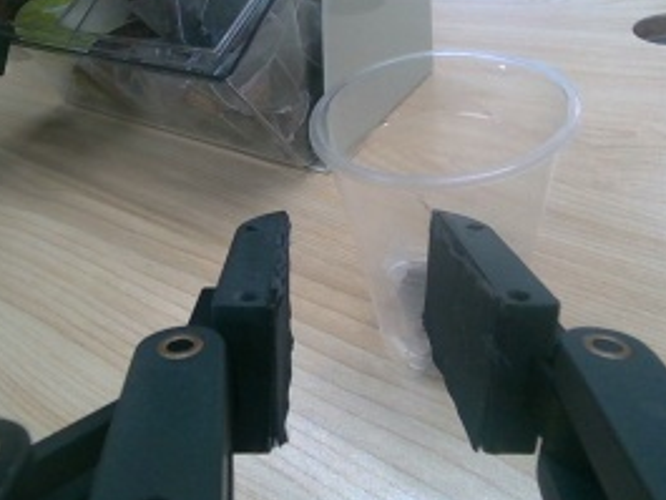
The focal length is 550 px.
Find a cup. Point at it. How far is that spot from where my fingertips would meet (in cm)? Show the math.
Where the fingertips would meet: at (356, 257), depth ≈ 11.2 cm
Cup: at (441, 131), depth ≈ 19.1 cm
Forward = object depth − fingertip depth = 19.1 − 11.2 = 7.9 cm
Right of the fingertips ≈ 3.6 cm
Down from the fingertips ≈ -3.9 cm
Distance = √(forward² + right² + down²) = √(7.9² + 3.6² + (-3.9)²) = 9.5 cm
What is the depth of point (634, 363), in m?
0.07
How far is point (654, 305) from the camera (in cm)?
19.8
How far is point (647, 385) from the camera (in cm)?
6.3
